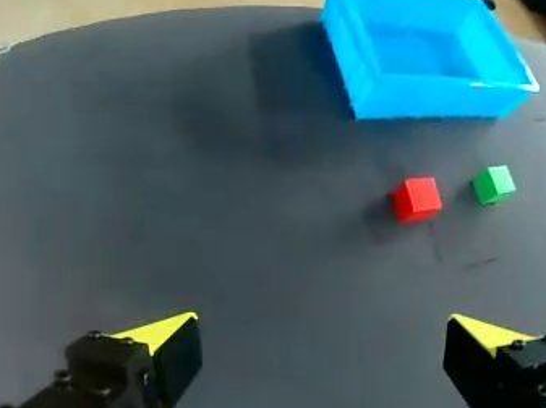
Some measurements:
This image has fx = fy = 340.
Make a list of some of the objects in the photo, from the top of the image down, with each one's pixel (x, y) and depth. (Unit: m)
1. green cube: [493, 185]; 0.310 m
2. red cube: [417, 199]; 0.282 m

